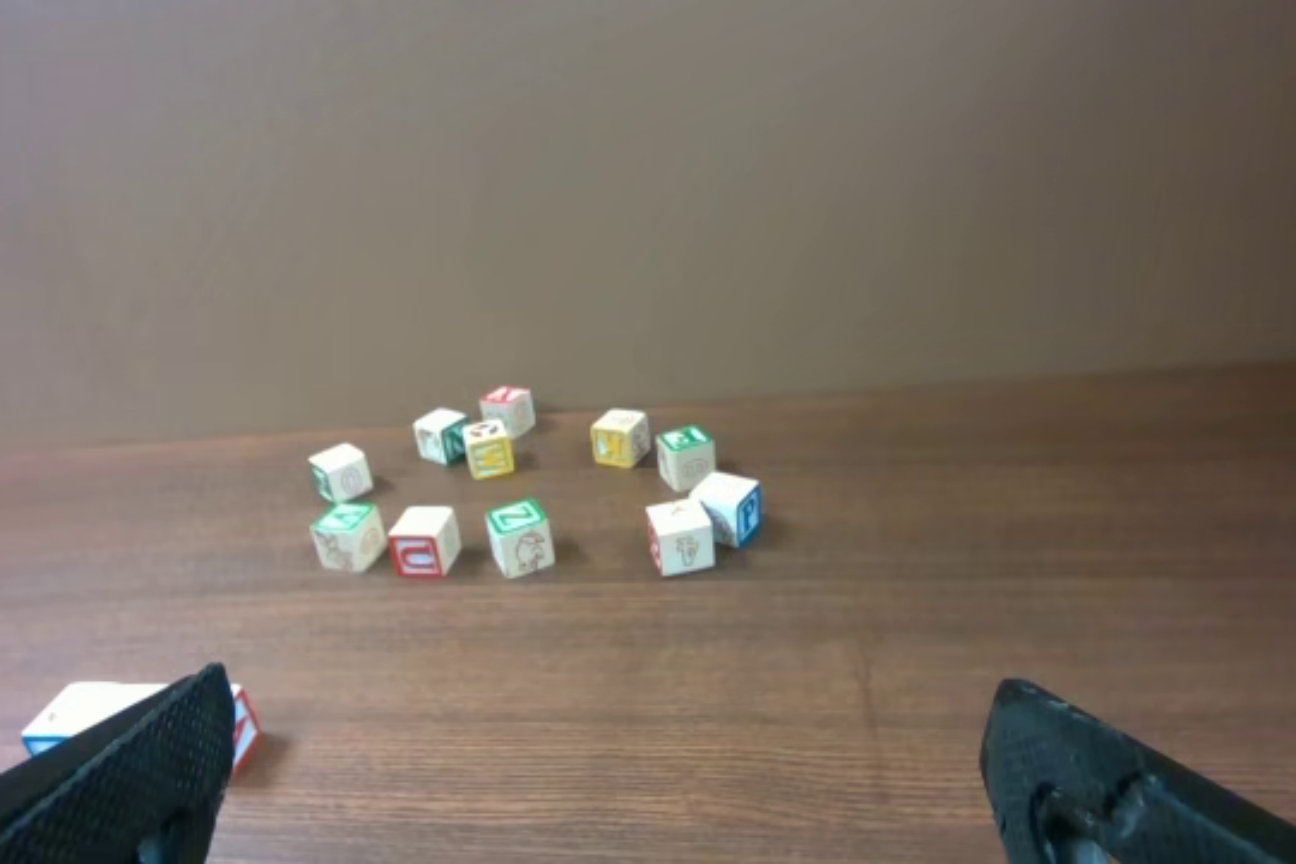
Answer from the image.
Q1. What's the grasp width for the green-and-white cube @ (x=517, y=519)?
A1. About 3.5 cm

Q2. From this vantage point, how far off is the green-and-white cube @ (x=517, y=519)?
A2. About 44.2 cm

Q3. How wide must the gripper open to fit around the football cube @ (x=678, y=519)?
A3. About 3.2 cm

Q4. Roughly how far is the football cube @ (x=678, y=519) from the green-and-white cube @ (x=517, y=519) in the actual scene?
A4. About 9.1 cm

